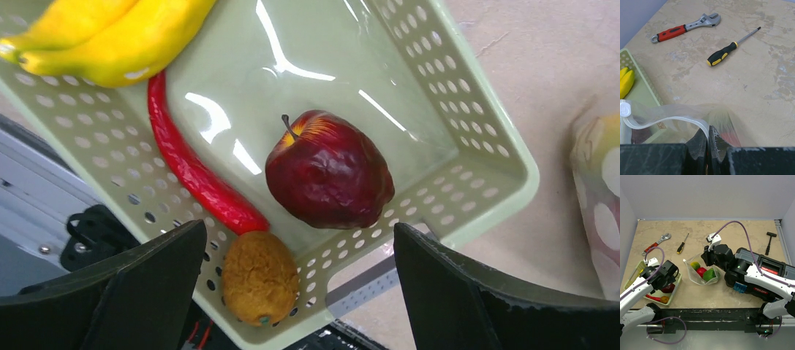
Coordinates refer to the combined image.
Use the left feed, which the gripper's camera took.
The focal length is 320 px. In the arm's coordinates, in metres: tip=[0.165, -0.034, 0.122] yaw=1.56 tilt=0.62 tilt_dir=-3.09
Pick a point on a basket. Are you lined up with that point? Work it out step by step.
Basket: pixel (468, 116)
Spot straight below the gripper: (304, 199)
Error right in the image ≈ 0.098 m
Error up in the image ≈ 0.051 m
Image right, in the arm's axes = (cos(yaw), sin(yaw)) = (cos(1.56), sin(1.56)) = (0.011, 1.000)
Image up, in the arm's axes = (-sin(yaw), cos(yaw)) = (-1.000, 0.011)
Move = error right × image right + error up × image up = 0.098 × (0.011, 1.000) + 0.051 × (-1.000, 0.011) = (-0.050, 0.099) m
Goal = tip + move = (0.165, -0.034) + (-0.050, 0.099) = (0.115, 0.065) m
Length of the move = √((-0.050)² + 0.099²) = 0.111 m
Lined up (within 0.02 m)? 0.111 ≥ 0.02, so no
